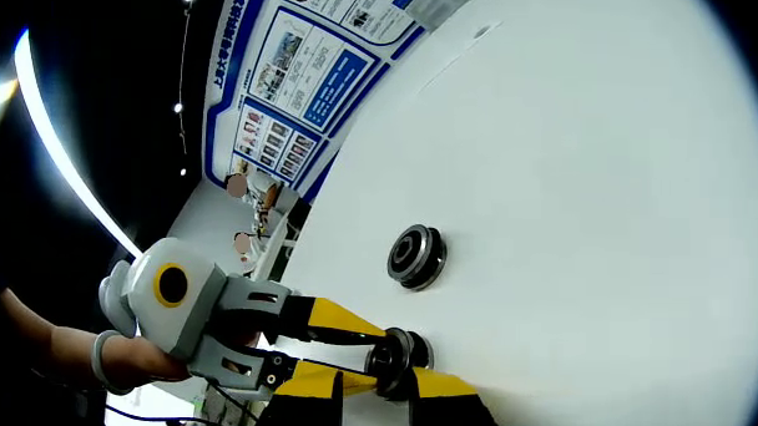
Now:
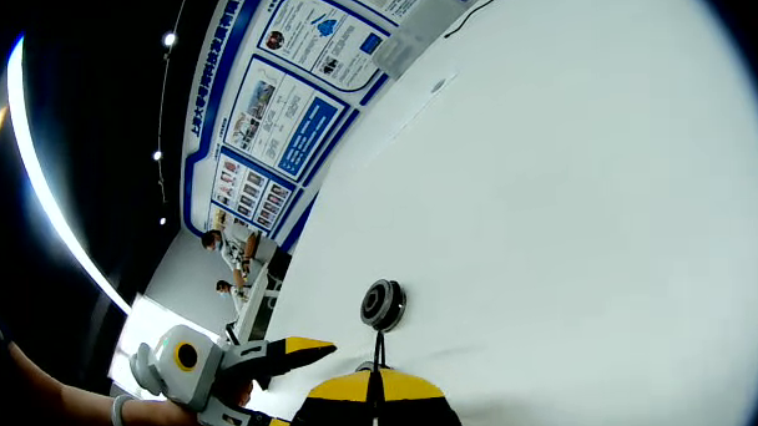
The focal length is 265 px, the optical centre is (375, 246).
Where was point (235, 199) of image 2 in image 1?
[257, 150]
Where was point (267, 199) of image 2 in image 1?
[291, 150]
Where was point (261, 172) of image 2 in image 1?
[285, 122]
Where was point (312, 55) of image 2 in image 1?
[341, 8]
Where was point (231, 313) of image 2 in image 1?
[249, 262]
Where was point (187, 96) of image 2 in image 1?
[210, 48]
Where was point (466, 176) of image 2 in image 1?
[522, 116]
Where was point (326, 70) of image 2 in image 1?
[356, 23]
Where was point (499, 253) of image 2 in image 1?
[570, 203]
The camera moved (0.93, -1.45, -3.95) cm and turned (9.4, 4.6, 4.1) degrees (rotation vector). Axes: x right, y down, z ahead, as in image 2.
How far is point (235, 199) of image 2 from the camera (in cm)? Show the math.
Same point in image 1: (257, 150)
Lens distortion: too large to triangulate
Estimated depth ≈ 323.5 cm
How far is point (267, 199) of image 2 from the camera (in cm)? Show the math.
Same point in image 1: (291, 150)
Lens distortion: too large to triangulate
Estimated depth ≈ 316.9 cm
